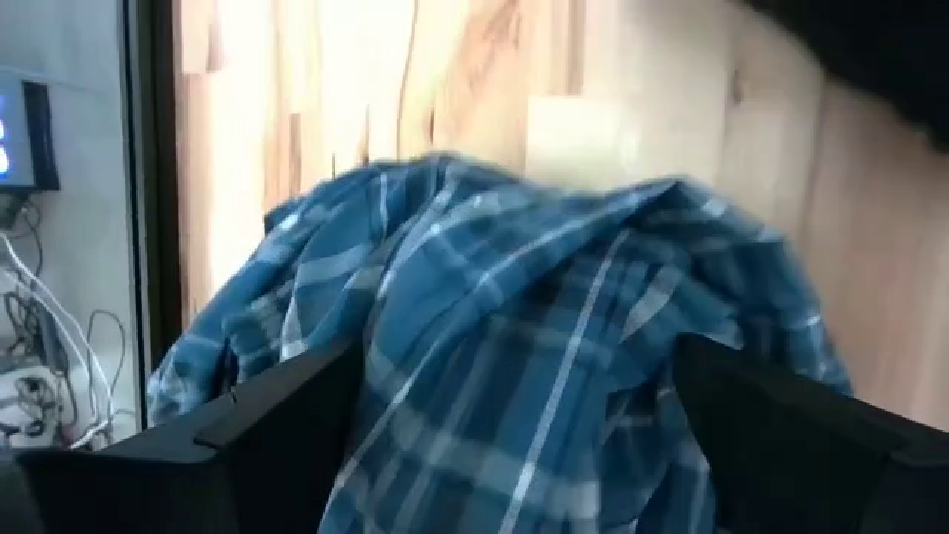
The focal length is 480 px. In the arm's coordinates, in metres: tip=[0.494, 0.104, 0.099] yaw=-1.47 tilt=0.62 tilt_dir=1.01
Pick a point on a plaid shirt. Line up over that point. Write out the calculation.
Plaid shirt: at (515, 289)
Going straight down, the gripper lands at: (523, 354)
Error right in the image ≈ 0.003 m
Error up in the image ≈ 0.015 m
Image right, in the arm's axes = (cos(yaw), sin(yaw)) = (cos(-1.47), sin(-1.47)) = (0.101, -0.995)
Image up, in the arm's axes = (-sin(yaw), cos(yaw)) = (0.995, 0.101)
Move = error right · image right + error up · image up = 0.003 · (0.101, -0.995) + 0.015 · (0.995, 0.101) = (0.015, -0.001) m
Target = tip + move = (0.494, 0.104) + (0.015, -0.001) = (0.509, 0.103) m
Length of the move = √(0.015² + (-0.001)²) = 0.015 m
Lined up already (within 0.02 m)? 0.015 < 0.02, so yes
